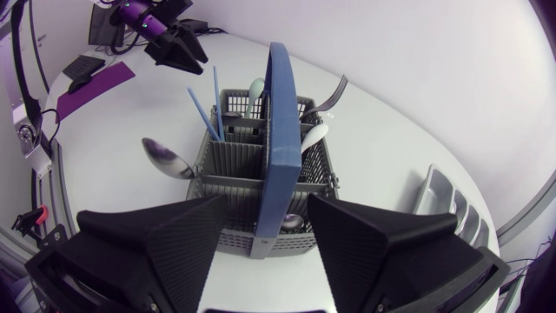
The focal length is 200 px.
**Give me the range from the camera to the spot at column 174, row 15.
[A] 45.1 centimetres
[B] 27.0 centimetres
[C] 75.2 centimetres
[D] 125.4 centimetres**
[B] 27.0 centimetres

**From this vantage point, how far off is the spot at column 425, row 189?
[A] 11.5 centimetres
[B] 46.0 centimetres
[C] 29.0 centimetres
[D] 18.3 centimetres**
[C] 29.0 centimetres

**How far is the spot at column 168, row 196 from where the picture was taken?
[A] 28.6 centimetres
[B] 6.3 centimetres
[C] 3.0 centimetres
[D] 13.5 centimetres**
[A] 28.6 centimetres

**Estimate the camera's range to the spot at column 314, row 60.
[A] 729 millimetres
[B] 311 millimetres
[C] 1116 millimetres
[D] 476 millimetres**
[A] 729 millimetres

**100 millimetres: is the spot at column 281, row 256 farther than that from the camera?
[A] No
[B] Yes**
[B] Yes

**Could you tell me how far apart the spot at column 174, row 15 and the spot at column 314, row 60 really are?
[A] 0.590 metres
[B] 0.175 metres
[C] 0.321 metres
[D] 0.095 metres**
[A] 0.590 metres

